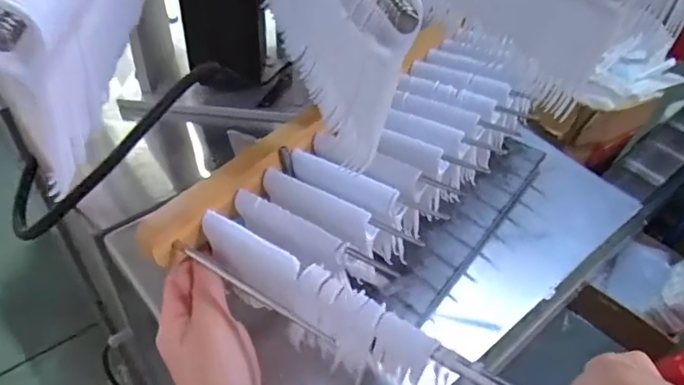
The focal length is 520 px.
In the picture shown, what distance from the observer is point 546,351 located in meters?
1.644

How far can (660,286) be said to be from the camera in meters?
1.454

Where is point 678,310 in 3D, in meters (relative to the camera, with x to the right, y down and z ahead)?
(0.901, 0.315, 1.383)

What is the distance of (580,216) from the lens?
1.767 feet

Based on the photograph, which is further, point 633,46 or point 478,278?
point 633,46

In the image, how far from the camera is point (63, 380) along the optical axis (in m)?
1.393

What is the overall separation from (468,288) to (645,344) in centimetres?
122.0

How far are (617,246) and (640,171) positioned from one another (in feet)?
0.840

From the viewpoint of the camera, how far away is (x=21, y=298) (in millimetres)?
1377

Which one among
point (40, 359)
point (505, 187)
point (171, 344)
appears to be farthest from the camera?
point (40, 359)

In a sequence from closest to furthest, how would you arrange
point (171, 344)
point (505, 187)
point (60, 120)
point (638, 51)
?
point (60, 120) < point (171, 344) < point (505, 187) < point (638, 51)

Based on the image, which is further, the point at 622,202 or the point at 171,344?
the point at 622,202

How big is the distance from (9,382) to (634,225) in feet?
5.977

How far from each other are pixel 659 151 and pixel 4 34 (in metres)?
2.008

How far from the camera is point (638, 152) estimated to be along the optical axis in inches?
73.02

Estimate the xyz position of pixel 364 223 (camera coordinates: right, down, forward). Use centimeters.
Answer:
(1.4, 2.0, 33.0)

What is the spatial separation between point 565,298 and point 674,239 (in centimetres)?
64.7

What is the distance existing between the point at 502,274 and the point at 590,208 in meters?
0.137

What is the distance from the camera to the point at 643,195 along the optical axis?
1597 millimetres

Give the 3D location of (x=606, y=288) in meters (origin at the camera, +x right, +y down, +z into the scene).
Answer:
(0.774, 0.280, 1.509)

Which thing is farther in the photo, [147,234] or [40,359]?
[40,359]

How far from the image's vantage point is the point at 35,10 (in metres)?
0.141

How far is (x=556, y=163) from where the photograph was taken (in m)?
0.585
